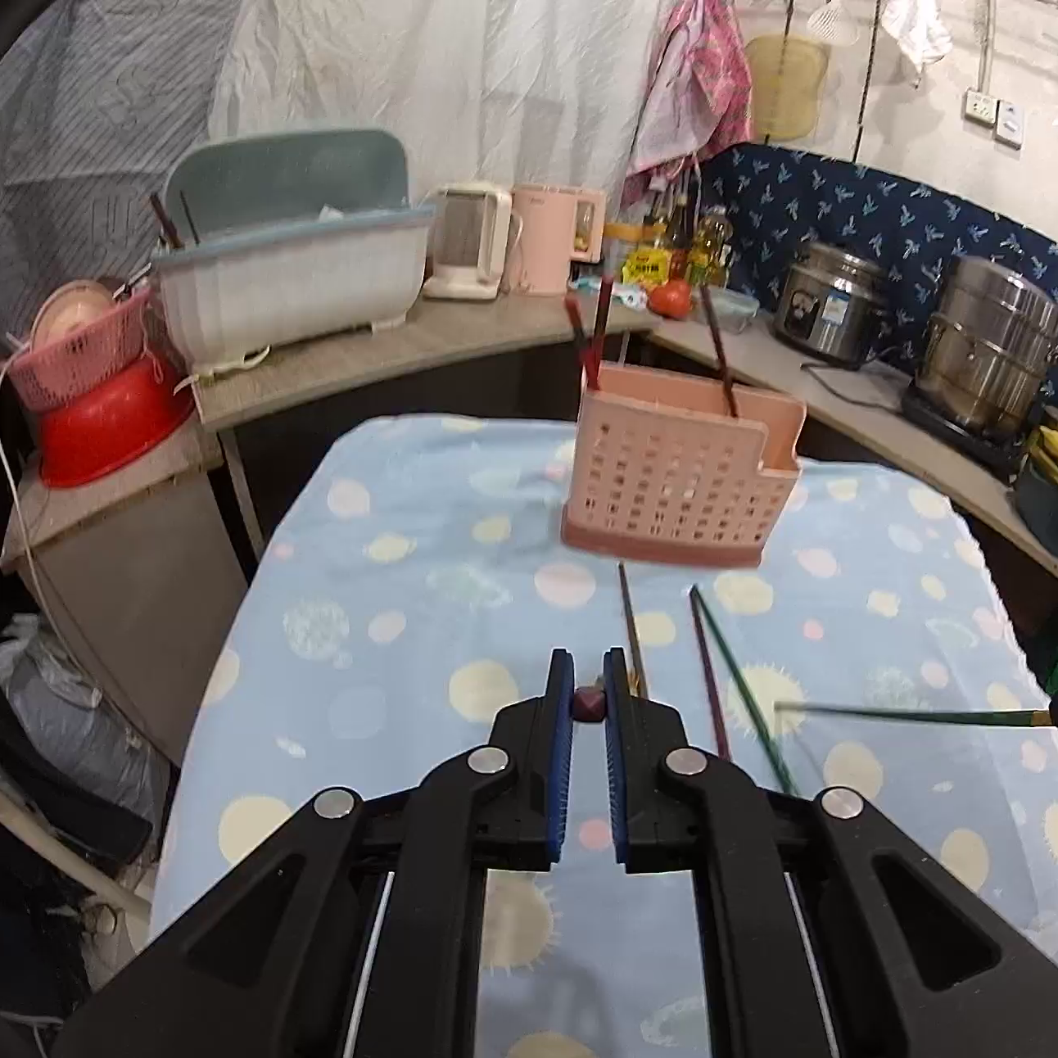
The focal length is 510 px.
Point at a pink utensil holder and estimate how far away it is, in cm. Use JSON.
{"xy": [680, 482], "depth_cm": 38.4}
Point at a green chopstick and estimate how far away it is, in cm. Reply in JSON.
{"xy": [752, 707], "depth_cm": 32.9}
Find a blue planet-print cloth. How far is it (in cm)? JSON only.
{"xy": [416, 593], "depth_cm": 36.9}
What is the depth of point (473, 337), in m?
0.68
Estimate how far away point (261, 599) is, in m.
0.33
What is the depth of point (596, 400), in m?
0.34
